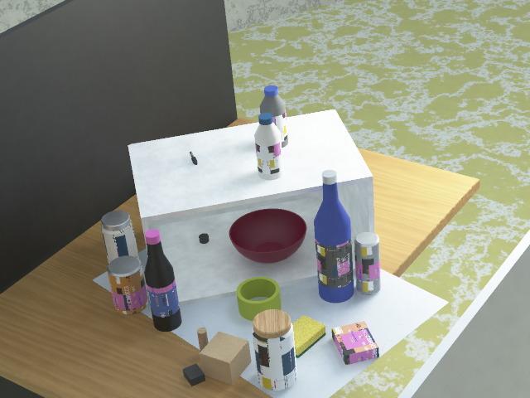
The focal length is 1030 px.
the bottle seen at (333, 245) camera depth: 2.1 metres
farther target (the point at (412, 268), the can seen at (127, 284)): The point at (412, 268)
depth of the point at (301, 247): 2.4 metres
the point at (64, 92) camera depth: 2.4 metres
